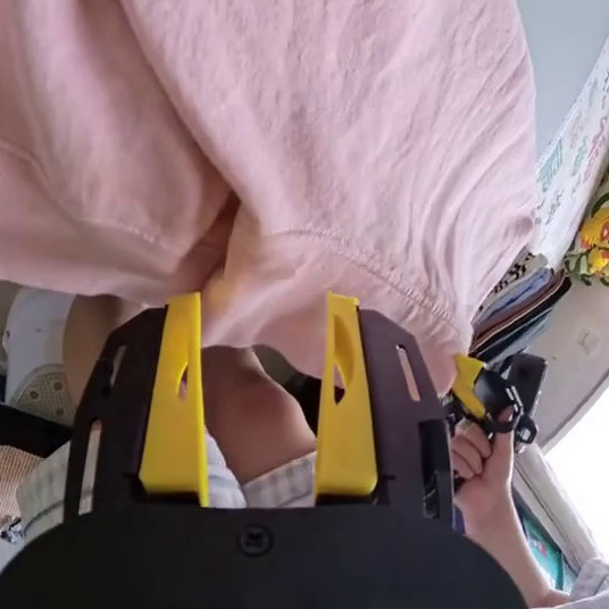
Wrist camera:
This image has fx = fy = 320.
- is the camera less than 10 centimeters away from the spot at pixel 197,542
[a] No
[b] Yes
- [b]
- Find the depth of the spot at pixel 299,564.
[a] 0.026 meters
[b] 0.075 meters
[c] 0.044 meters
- [c]
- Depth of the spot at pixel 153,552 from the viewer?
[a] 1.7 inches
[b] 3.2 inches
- [a]
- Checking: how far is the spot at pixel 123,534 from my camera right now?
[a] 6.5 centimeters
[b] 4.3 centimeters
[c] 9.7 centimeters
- [b]
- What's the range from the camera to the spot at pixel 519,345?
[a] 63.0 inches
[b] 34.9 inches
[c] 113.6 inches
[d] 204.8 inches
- [b]
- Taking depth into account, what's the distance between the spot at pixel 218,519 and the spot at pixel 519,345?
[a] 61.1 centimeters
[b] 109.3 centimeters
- [b]
